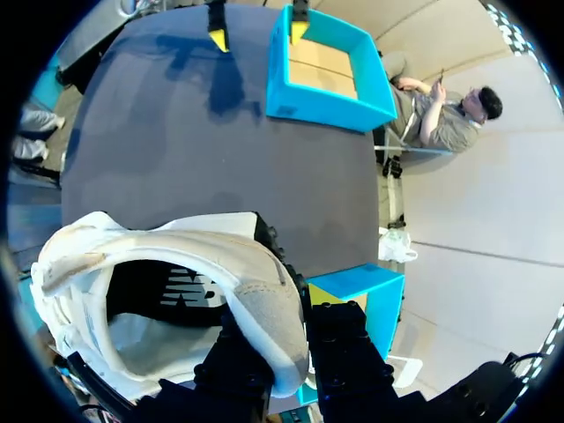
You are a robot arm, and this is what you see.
Ranking the point at [342, 97] and the point at [212, 157] by depth, the farther comes out as the point at [212, 157].
The direct distance between the point at [166, 175] and the point at [277, 202] works out to 263 millimeters.
By my estimate, the point at [272, 187] is 415 millimeters from the camera.
Seen from the camera, the point at [166, 175] lies at a depth of 328 millimeters.
Comparing the point at [267, 159] and the point at [397, 264], the smaller distance from the camera belongs to the point at [267, 159].
The picture puts the point at [277, 202] at a depth of 419 millimeters.
distance from the point at [342, 97] to the point at [267, 159] is roughly 216 millimeters
